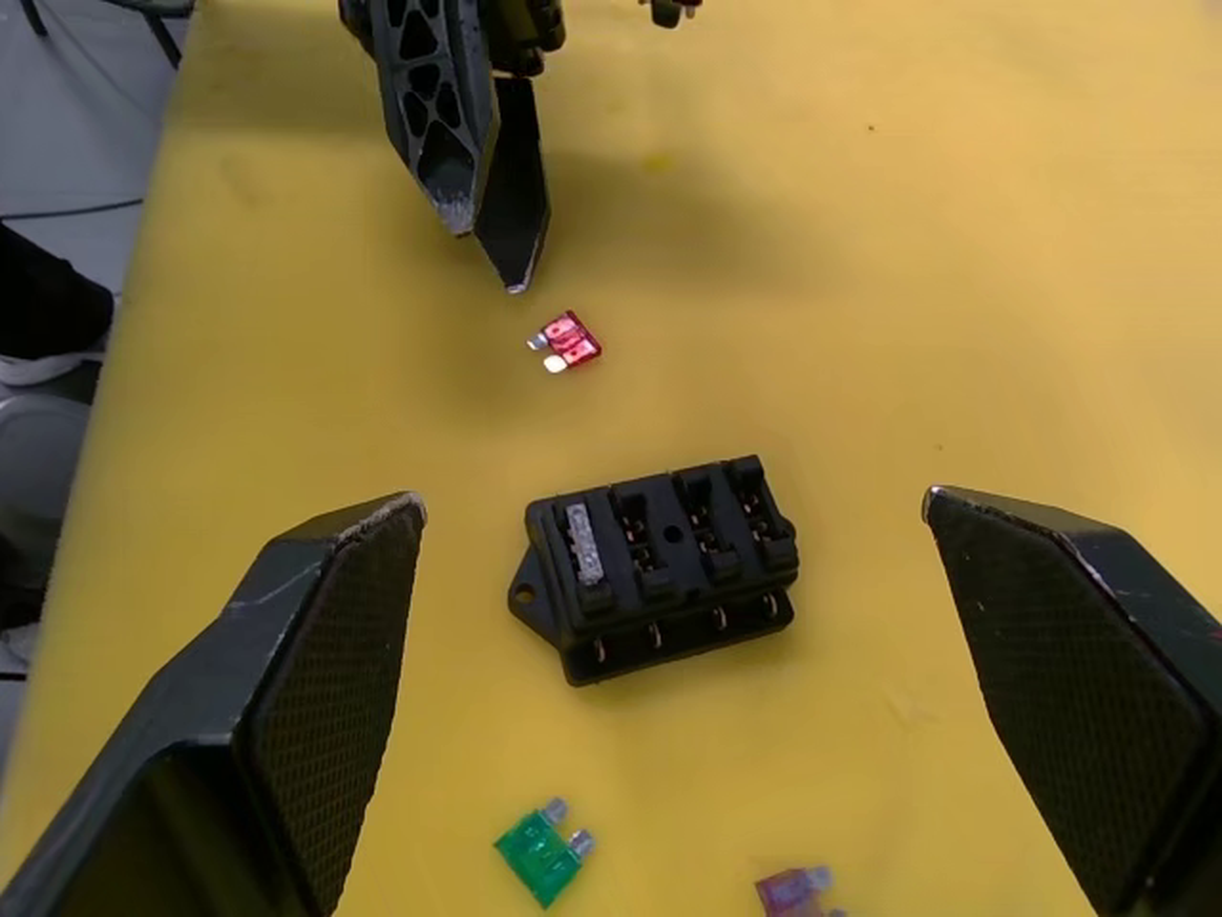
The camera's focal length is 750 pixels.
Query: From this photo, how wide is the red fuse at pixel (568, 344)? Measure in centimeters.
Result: 1.7 cm wide.
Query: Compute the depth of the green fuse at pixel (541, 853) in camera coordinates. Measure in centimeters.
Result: That's 16.9 cm.
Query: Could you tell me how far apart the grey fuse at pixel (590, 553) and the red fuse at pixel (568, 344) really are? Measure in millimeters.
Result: Approximately 83 mm.
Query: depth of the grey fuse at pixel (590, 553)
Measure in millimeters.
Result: It's 183 mm away.
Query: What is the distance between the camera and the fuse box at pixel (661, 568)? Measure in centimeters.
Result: Around 18.2 cm.
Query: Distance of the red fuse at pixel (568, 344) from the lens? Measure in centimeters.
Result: The red fuse at pixel (568, 344) sits about 24.0 cm away.
